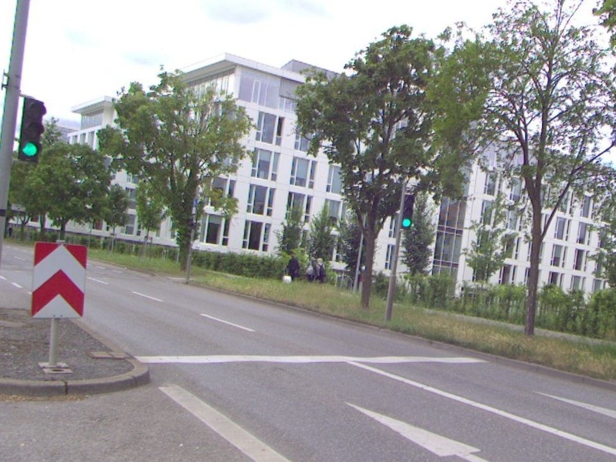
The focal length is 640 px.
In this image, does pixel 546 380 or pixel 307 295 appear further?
pixel 307 295

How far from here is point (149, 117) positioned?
1362 inches

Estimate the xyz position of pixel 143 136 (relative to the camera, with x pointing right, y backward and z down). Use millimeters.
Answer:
(-8524, -36543, -4720)

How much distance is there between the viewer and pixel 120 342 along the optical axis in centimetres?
1049

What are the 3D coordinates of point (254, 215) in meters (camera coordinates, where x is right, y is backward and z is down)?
(-5.17, -66.66, -1.45)

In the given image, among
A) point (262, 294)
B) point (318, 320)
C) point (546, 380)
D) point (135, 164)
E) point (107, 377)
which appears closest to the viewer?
point (107, 377)

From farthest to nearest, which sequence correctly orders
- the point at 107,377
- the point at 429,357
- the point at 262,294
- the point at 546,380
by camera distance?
1. the point at 262,294
2. the point at 429,357
3. the point at 546,380
4. the point at 107,377

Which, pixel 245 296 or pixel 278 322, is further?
pixel 245 296

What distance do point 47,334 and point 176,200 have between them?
27569mm

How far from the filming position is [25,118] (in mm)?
9957

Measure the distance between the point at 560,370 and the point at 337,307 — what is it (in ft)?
35.5

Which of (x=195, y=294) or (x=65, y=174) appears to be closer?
(x=195, y=294)

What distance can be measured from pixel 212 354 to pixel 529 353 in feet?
19.1

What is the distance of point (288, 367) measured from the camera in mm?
9287

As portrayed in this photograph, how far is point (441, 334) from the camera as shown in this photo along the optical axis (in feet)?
45.6

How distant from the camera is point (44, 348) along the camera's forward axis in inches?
335

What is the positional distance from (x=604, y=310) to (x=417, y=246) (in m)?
20.4

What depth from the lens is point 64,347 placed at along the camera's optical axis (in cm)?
870

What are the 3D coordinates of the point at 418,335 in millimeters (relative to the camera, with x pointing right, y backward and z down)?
(2487, -14018, 2255)

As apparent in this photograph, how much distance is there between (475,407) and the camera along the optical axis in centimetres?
726

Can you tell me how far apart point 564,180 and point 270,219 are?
5548 centimetres

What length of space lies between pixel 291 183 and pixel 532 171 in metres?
55.9

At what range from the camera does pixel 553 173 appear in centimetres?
1253
